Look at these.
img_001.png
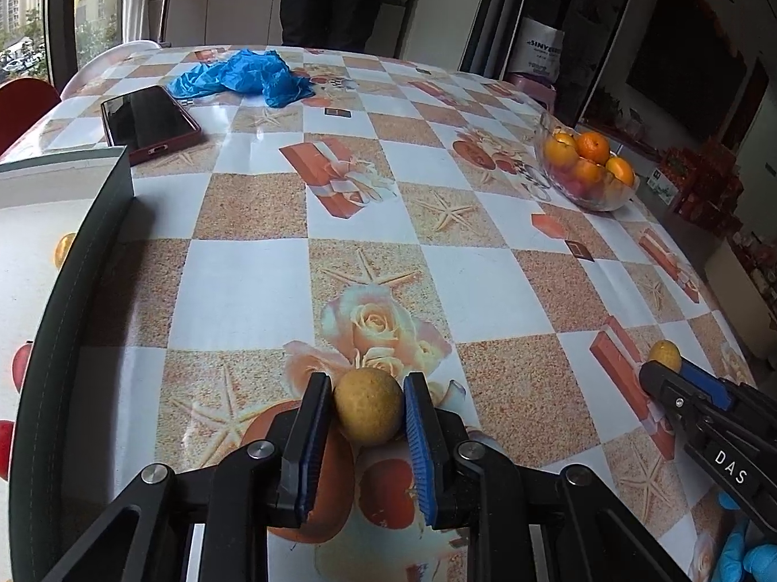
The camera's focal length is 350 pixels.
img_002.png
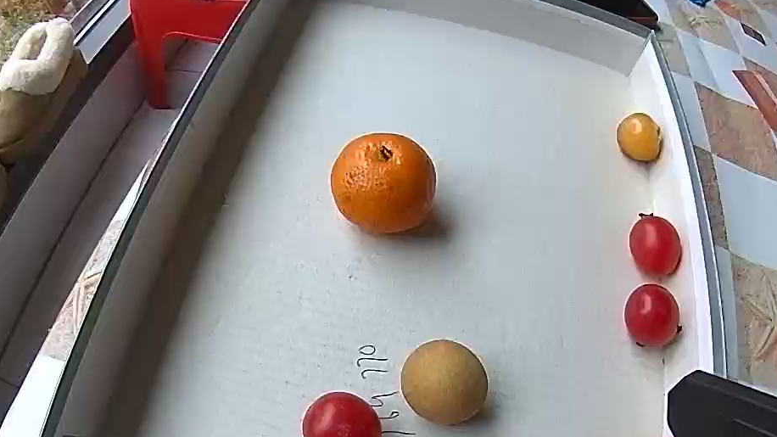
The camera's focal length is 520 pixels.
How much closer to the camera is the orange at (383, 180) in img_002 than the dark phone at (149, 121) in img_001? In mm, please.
61 mm
